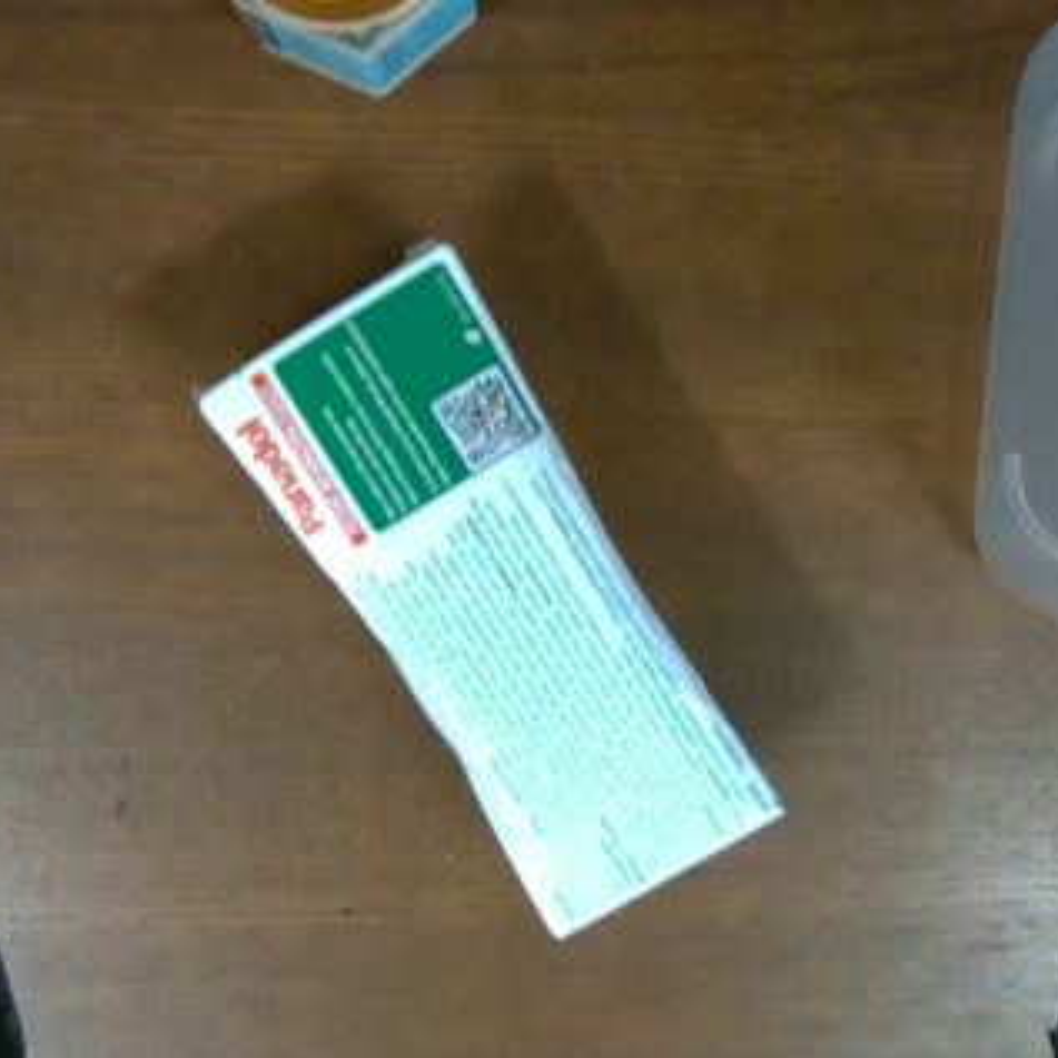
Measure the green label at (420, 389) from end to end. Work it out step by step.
Physical size ≈ 3.4 cm
Endpoints: (320, 450), (492, 347)
Apparent size = √((492 − 320)² + (450 − 347)²) = 200 px
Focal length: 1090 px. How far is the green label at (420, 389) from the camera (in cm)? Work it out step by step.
Distance = focal length × physical size / apparent size = 1090 × 3.4 / 200 = 18.5 cm
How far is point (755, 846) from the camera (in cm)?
23.9
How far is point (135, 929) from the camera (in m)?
0.234
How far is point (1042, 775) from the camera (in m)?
0.240
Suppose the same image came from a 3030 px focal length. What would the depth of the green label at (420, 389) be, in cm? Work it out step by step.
Distance = focal length × physical size / apparent size = 3030 × 3.4 / 200 = 51.5 cm
